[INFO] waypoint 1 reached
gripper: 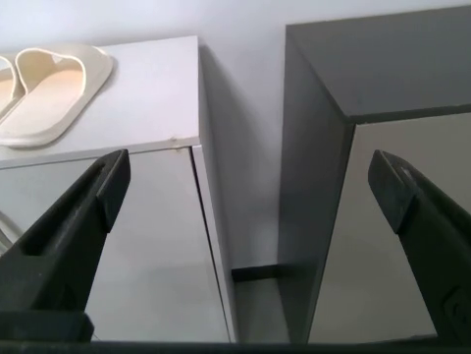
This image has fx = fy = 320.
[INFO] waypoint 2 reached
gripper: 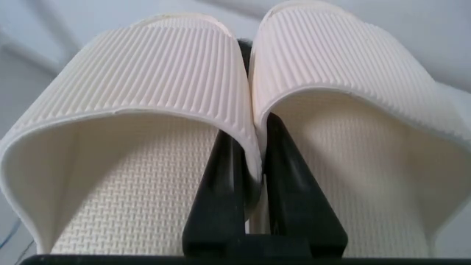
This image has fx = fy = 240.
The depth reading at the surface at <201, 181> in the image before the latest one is 450 mm.
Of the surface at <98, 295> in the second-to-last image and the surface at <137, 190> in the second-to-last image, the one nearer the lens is the surface at <137, 190> in the second-to-last image.
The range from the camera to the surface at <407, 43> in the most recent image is 313 mm.
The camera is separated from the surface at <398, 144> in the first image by 442 mm.
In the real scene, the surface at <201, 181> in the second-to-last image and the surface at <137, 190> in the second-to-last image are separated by 89 mm, point to point.
